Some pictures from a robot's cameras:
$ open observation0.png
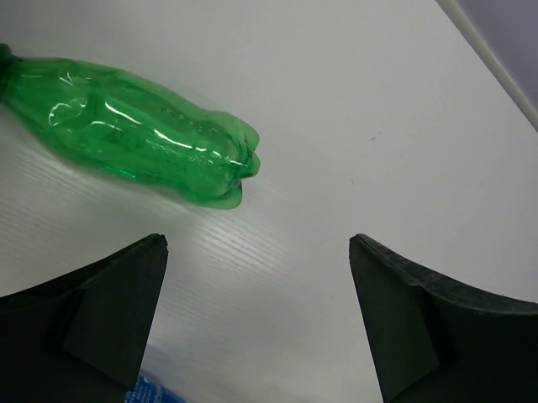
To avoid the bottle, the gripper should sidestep right.
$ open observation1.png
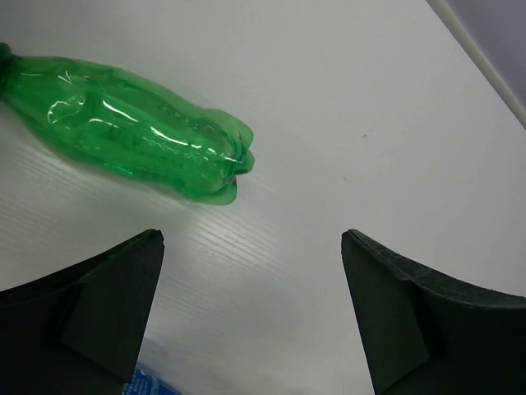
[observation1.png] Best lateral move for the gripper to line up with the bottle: left.
